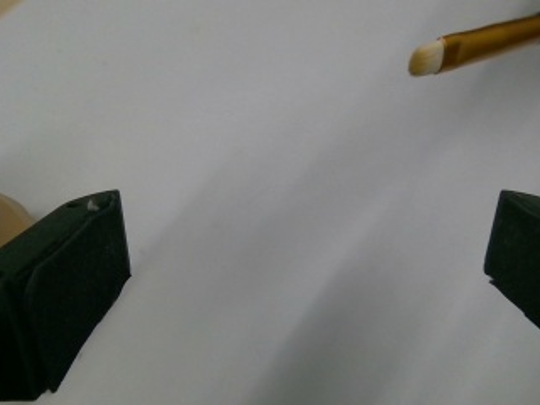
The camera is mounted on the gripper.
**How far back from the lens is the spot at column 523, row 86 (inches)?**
The depth is 7.7 inches.

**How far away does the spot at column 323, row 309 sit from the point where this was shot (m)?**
Roughly 0.162 metres from the viewpoint.

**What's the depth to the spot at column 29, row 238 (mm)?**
69 millimetres or so.

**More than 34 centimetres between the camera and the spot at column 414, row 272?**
no

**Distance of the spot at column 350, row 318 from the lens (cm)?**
It's 15.9 centimetres away.

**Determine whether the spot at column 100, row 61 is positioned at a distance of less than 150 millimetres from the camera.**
no

